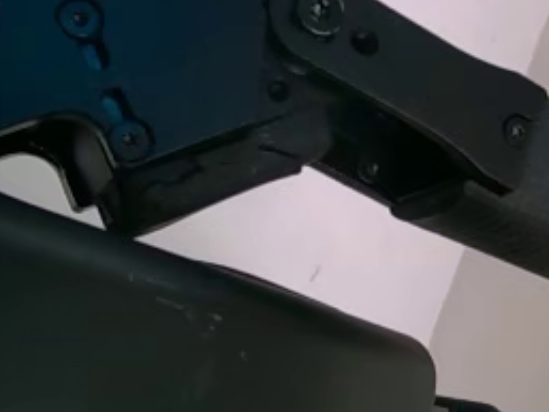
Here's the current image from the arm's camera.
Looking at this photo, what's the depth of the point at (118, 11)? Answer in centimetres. Looks like 7.9 centimetres.
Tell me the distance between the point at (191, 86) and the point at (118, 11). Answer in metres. 0.010 metres
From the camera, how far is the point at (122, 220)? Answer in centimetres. 8.5 centimetres from the camera.
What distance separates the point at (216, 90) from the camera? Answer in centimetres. Looks like 8.3 centimetres.
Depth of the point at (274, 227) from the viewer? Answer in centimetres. 38.1 centimetres.
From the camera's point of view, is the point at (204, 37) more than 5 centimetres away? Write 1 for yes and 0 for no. 1
